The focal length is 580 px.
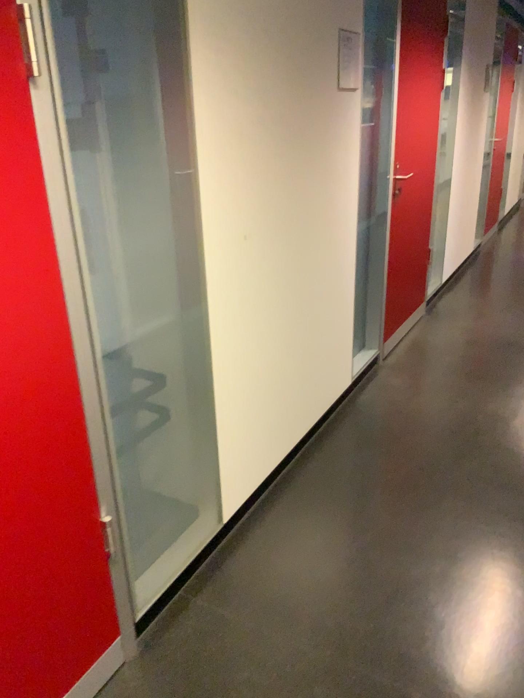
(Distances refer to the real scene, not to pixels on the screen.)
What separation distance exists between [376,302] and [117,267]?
6.75ft

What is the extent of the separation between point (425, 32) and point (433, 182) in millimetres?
1012

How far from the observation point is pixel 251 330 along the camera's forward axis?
201cm

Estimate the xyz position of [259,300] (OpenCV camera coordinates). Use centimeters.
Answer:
(-1, -14, 203)

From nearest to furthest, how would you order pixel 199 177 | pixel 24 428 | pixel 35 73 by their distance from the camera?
pixel 35 73, pixel 24 428, pixel 199 177

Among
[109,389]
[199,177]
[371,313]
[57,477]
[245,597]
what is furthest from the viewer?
[371,313]

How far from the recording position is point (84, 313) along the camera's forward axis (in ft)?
4.29

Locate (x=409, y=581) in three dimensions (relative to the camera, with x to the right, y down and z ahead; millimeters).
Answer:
(481, 776, 1889)

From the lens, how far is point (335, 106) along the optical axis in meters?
2.32

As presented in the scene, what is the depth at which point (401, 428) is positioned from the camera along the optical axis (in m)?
2.77

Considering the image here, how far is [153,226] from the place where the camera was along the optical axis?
1.49m

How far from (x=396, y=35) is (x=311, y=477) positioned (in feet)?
7.07

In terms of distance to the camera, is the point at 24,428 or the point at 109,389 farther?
the point at 109,389

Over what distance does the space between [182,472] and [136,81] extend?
1.10 m

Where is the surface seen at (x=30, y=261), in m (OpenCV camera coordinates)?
(-0.46, -0.16, 1.16)

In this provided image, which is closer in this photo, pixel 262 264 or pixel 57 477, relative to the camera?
pixel 57 477

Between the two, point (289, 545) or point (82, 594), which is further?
point (289, 545)

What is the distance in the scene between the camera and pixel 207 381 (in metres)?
1.85

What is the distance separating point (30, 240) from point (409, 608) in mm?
1504

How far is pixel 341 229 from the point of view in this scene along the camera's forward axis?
2.58 m

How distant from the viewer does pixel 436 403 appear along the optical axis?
9.82ft

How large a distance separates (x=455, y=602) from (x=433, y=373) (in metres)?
1.70

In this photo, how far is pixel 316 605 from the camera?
1.81 m
